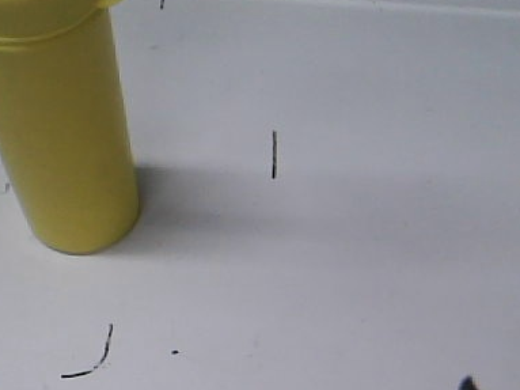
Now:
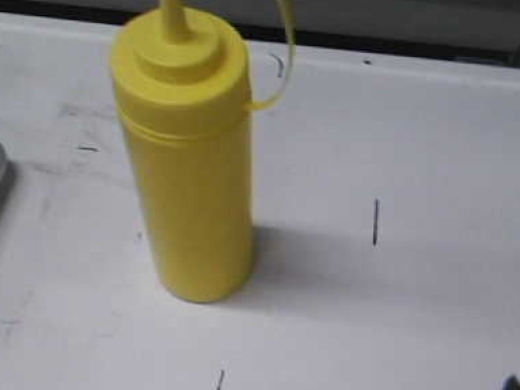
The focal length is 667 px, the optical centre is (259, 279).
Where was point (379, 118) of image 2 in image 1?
[271, 48]
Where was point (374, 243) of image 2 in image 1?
[273, 177]
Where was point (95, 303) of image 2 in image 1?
out of view
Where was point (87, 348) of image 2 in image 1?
out of view
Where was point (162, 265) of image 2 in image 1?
[31, 212]
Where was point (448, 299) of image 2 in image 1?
[355, 229]
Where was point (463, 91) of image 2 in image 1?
[357, 16]
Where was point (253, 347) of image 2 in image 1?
[145, 297]
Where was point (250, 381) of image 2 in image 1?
[144, 333]
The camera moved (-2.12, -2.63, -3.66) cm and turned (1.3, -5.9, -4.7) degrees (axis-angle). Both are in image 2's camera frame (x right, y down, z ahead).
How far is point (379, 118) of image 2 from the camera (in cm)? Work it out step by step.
Match in image 1: (271, 48)
Lens distortion: small
Without the rotation = (271, 48) rotated by (-1.3, 5.9, 4.7) degrees = (358, 67)
Disparity in y = 67 - 118 = -51 px
Pixels from centre = 67 - 279 = -212 px
Depth = (focal length * move down - pixels from centre * move ahead) / disparity = (667 * (-2.63) - (-212) * (-3.66)) / (-51) = (-1754.21 - 775.92) / (-51) = -2530.13 / (-51) = 49.6 cm
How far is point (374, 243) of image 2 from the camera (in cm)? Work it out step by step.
Match in image 1: (273, 177)
Lens distortion: small
Without the rotation = (273, 177) rotated by (-1.3, 5.9, 4.7) degrees = (350, 196)
Disparity in y = 196 - 243 = -47 px
Pixels from centre = 196 - 279 = -83 px
Depth = (focal length * move down - pixels from centre * move ahead) / disparity = (667 * (-2.63) - (-83) * (-3.66)) / (-47) = (-1754.21 - 303.78) / (-47) = -2057.99 / (-47) = 43.8 cm
